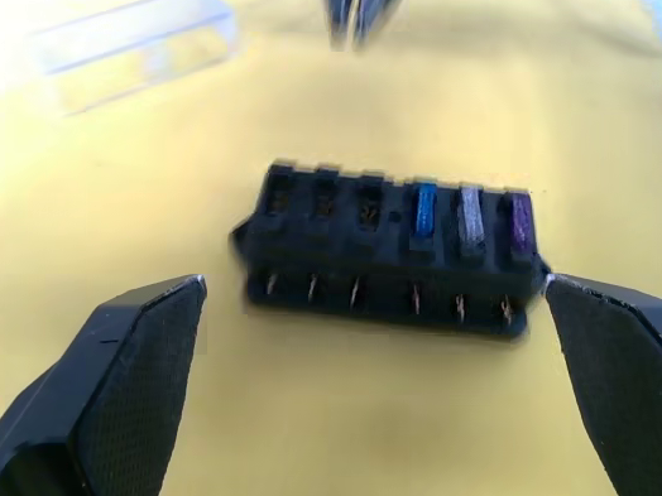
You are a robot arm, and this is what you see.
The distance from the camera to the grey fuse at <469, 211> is 14.9 cm.
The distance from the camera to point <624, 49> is 26.3 cm.
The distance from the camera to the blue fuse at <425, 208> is 15.1 cm.
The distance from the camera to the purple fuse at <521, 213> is 15.0 cm.
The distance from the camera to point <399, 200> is 15.8 cm.
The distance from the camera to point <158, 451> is 7.5 cm.
